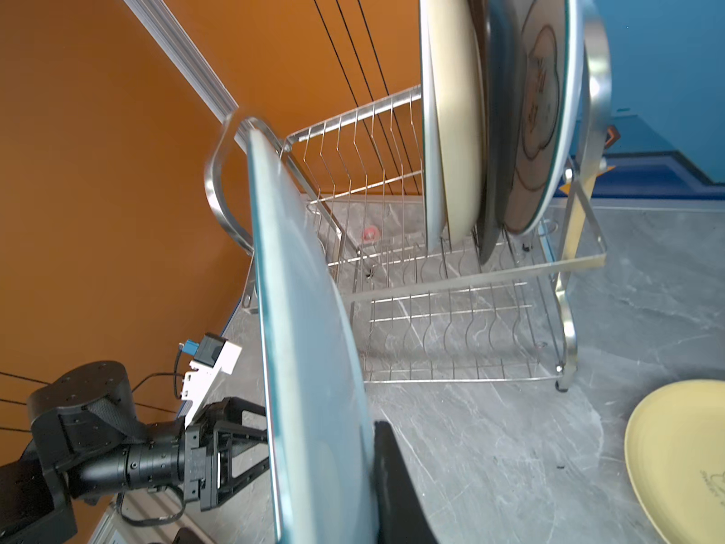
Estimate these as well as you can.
Prompt: What's the z-distance of the spot at pixel (x=363, y=80) from the camera, in cm? Answer in a sentence.
Response: In camera coordinates, the spot at pixel (x=363, y=80) has a depth of 55.7 cm.

Prompt: Is the black plate near (x=493, y=141) farther from the camera than the spot at pixel (x=162, y=150), or is it the other way around? Answer in a sentence.
Response: Of the black plate near (x=493, y=141) and the spot at pixel (x=162, y=150), the camera is farther from the spot at pixel (x=162, y=150).

Prompt: The spot at pixel (x=4, y=67) vs the pale yellow plate near (x=709, y=461): how much deeper into the scene is the first, in cm? Answer in a sentence.
Response: The additional distance from the camera to the spot at pixel (x=4, y=67), beyond the pale yellow plate near (x=709, y=461), is 7.9 cm.

Prompt: Does the small pink scrap near (x=370, y=232) lie farther from the camera than the spot at pixel (x=575, y=103)?
Response: Yes

